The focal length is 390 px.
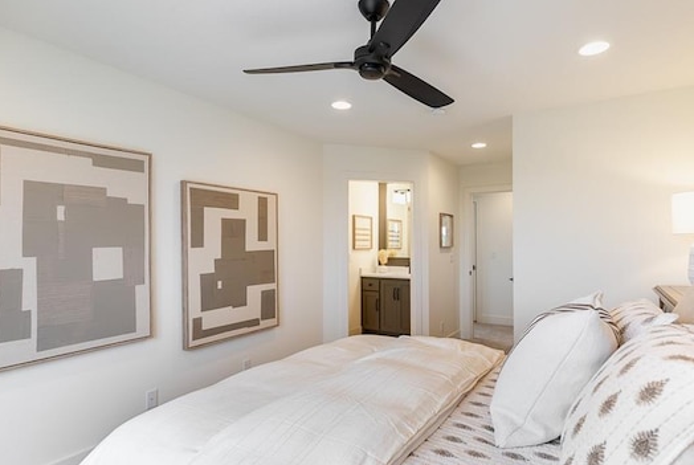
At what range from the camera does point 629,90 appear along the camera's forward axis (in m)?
2.77

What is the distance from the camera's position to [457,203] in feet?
18.0

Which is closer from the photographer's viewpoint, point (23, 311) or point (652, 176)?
point (23, 311)

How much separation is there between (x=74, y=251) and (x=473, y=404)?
228cm

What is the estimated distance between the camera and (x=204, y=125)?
3184mm

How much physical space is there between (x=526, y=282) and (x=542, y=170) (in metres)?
0.97

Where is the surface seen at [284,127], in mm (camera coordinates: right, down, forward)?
(-586, -994, 3854)

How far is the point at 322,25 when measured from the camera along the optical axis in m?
2.06

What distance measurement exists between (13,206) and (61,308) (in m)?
0.58

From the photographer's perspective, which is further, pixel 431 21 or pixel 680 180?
pixel 680 180

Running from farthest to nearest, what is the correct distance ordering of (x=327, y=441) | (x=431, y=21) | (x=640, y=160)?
(x=640, y=160)
(x=431, y=21)
(x=327, y=441)

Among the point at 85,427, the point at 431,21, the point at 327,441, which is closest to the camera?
the point at 327,441

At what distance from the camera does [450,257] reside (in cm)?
520

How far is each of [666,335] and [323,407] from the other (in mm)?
930

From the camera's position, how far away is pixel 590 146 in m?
3.02

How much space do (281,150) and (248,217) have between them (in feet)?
2.78

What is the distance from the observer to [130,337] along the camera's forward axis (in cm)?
258

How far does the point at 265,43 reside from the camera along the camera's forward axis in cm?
225

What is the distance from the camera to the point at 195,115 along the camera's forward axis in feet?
10.2

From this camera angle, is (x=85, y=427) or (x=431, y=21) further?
(x=85, y=427)

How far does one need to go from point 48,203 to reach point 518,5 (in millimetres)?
2613

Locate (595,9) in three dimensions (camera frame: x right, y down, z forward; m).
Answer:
(1.19, -1.06, 1.83)

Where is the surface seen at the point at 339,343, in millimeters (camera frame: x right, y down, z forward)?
(-36, 658, 2269)
